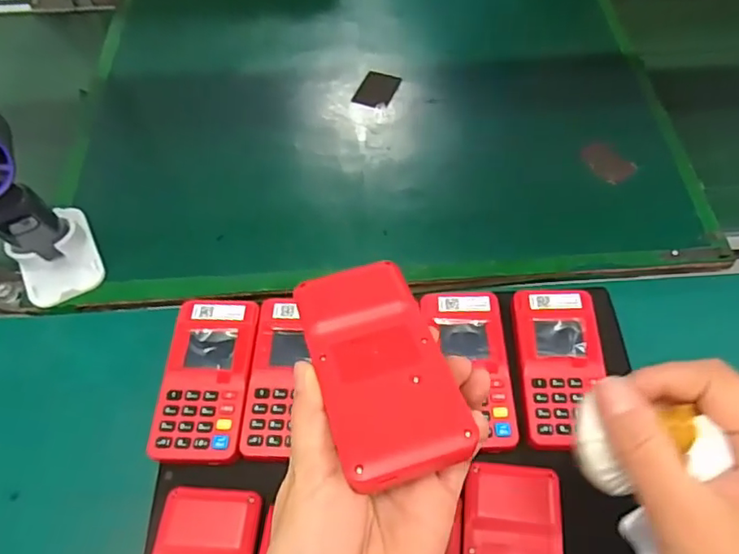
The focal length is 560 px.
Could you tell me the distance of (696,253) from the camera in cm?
46.6

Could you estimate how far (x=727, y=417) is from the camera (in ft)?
0.71

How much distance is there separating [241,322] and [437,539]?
24.3 centimetres

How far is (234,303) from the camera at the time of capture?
445mm

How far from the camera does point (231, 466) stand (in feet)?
1.31

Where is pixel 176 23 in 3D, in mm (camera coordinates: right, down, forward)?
(-229, -301, 684)

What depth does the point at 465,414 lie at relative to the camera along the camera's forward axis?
254 millimetres

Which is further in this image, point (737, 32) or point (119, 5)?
point (737, 32)

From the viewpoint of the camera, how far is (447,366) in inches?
10.72

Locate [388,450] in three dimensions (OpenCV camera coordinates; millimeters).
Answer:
(8, 75, 245)

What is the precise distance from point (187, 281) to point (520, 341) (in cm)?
28.3

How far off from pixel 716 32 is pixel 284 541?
0.94 m

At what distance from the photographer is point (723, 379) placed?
220mm

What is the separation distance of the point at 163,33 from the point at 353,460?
1.998 feet

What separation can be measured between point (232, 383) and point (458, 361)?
0.20 metres

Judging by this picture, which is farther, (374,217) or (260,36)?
(260,36)

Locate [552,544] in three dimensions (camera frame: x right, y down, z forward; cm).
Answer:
(11.5, 16.8, 34.8)

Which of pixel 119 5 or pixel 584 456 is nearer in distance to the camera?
pixel 584 456

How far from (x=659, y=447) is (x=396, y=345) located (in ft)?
0.41

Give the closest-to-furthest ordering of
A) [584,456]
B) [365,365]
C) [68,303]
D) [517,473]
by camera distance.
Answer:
[584,456]
[365,365]
[517,473]
[68,303]

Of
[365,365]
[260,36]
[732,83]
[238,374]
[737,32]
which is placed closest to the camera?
[365,365]

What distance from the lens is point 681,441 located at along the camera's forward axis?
0.706 ft

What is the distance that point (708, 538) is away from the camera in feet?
0.66
